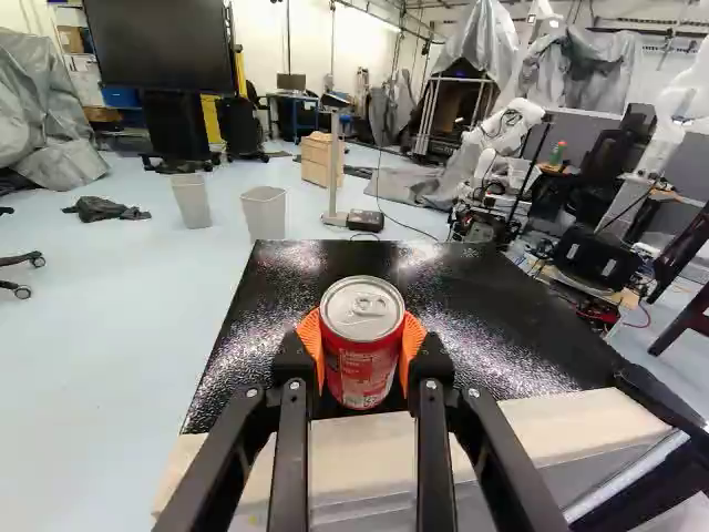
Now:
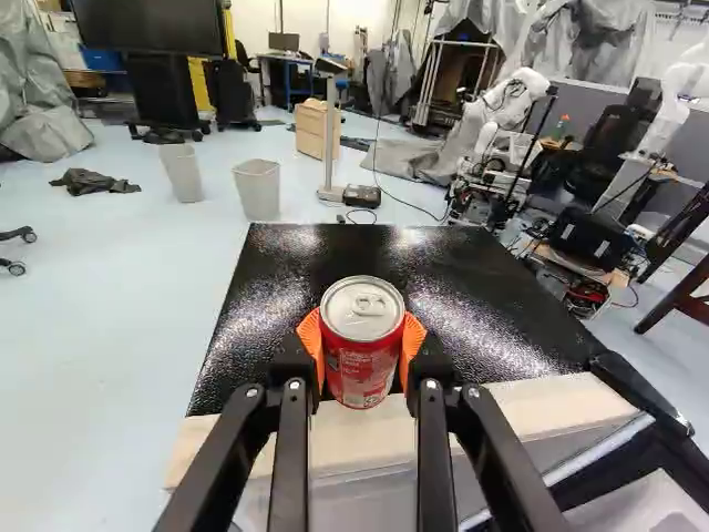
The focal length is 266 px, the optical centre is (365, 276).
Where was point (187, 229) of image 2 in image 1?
[194, 254]
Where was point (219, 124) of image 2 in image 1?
[229, 156]
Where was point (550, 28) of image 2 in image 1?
[541, 62]
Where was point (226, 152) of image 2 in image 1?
[235, 181]
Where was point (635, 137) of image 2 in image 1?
[632, 160]
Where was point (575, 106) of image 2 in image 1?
[570, 133]
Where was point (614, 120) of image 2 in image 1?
[610, 143]
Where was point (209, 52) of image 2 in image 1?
[221, 90]
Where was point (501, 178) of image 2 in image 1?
[501, 202]
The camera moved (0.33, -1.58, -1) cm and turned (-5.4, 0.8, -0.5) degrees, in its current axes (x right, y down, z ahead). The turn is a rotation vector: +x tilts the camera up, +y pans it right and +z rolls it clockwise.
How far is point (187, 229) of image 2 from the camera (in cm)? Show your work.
In image 1: (194, 254)
Lens distortion: small
Corrected for the turn = (194, 254) rotated by (5.4, -0.8, 0.5) degrees = (187, 227)
Parallax in y = 227 - 229 = -2 px, too small to triangulate
Estimated depth ≈ 185.5 cm
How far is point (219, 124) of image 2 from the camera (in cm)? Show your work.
In image 1: (229, 156)
Lens distortion: small
Corrected for the turn = (229, 156) rotated by (5.4, -0.8, 0.5) degrees = (219, 122)
Parallax in y = 122 - 124 = -2 px, too small to triangulate
Estimated depth ≈ 418.5 cm
